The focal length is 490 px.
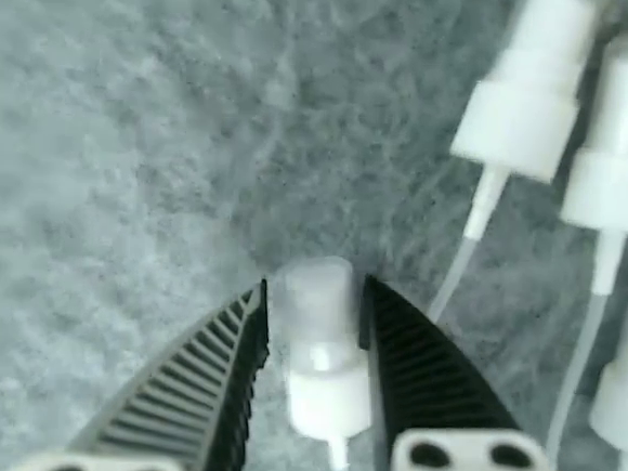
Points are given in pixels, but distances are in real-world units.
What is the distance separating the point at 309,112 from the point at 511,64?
0.148 ft

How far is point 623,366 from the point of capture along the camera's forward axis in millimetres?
116

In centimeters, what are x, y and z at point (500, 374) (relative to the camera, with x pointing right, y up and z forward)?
(5.1, -3.8, 13.2)

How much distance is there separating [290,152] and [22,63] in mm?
66

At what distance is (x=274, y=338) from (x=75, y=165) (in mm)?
67

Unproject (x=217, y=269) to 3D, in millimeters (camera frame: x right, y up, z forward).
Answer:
(-25, -9, 127)

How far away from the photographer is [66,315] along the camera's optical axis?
0.435ft

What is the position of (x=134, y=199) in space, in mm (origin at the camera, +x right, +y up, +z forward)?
(-45, 9, 124)

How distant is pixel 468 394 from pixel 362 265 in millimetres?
46

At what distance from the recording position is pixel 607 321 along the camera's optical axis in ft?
0.414

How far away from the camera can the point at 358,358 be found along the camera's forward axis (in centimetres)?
12.6

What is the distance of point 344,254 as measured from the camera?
125 millimetres

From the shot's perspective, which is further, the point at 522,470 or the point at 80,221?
the point at 80,221

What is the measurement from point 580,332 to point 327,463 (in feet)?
0.259

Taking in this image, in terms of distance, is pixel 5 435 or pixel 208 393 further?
pixel 5 435

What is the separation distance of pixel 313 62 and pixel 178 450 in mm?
85

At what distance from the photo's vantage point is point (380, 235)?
0.404 ft

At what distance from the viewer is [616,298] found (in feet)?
0.408

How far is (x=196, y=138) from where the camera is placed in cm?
11.9

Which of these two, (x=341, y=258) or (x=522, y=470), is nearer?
(x=522, y=470)

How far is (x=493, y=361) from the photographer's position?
0.131m
